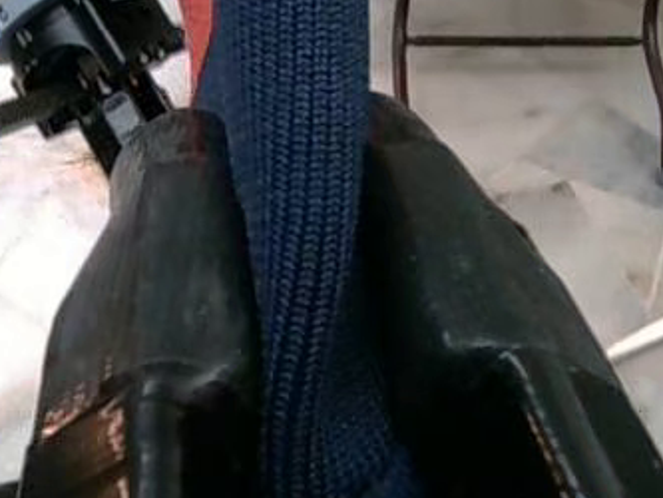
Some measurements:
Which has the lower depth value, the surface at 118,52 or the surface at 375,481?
the surface at 375,481

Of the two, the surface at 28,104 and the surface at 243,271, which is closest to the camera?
the surface at 243,271

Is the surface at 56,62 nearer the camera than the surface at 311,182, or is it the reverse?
the surface at 311,182

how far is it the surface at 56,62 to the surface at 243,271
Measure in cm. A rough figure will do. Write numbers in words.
twenty-two centimetres

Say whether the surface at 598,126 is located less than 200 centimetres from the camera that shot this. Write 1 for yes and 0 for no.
1

